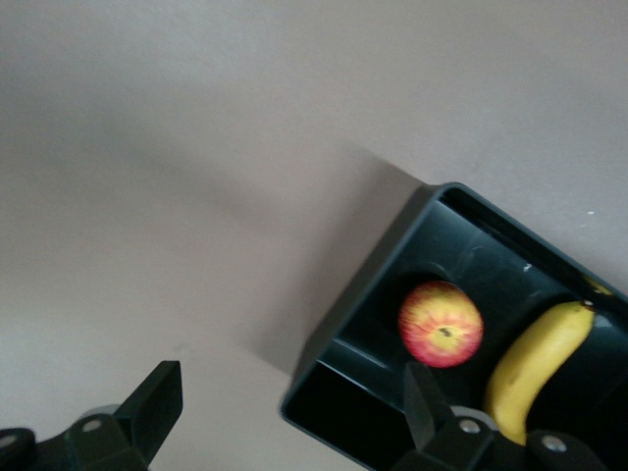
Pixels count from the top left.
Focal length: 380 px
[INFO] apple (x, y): (440, 324)
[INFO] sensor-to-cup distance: Not in frame.
